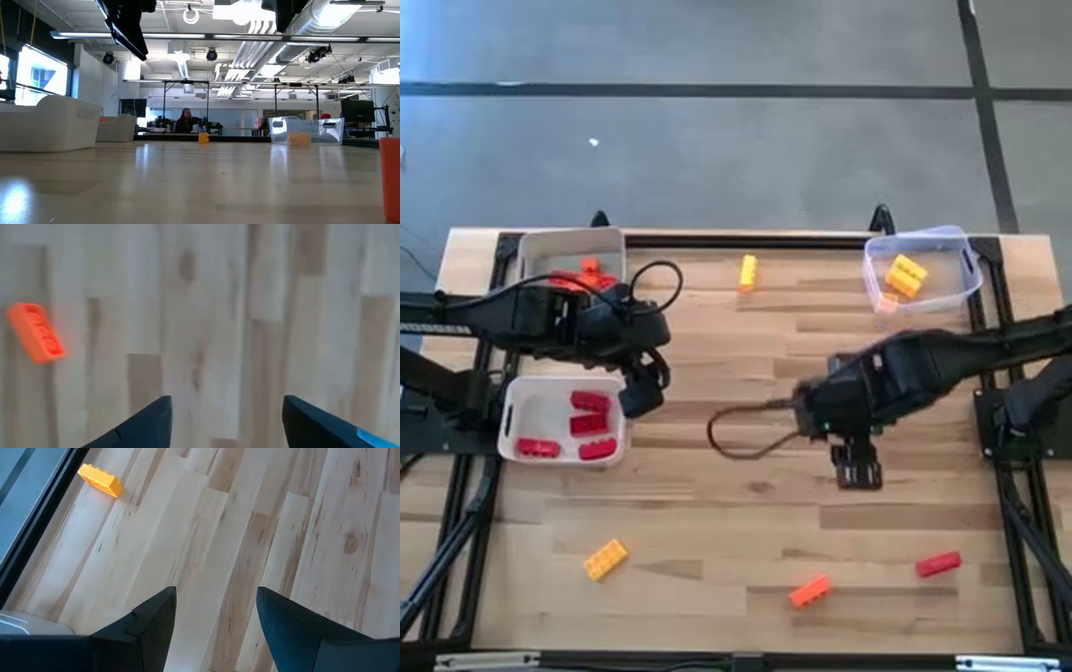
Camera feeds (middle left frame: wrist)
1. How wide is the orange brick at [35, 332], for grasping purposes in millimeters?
Around 37 millimetres across.
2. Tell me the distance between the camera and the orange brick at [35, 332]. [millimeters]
272 millimetres, roughly.
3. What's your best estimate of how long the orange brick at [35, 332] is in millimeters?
I make the orange brick at [35, 332] about 68 millimetres.
